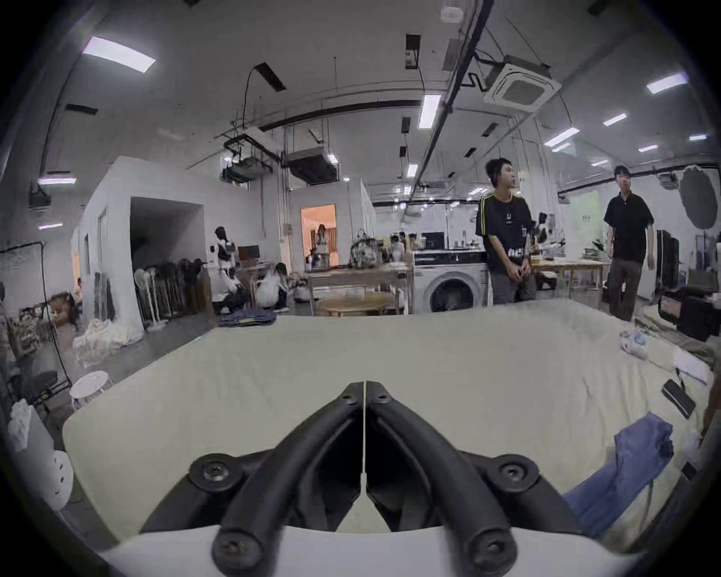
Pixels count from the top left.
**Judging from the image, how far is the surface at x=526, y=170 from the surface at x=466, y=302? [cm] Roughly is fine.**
649 cm

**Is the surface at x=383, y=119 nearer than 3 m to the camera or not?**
no

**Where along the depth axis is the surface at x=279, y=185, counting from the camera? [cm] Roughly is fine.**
568 cm

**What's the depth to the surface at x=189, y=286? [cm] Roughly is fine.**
366 cm

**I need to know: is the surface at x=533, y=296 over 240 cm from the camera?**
no

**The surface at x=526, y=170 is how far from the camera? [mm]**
4636 mm

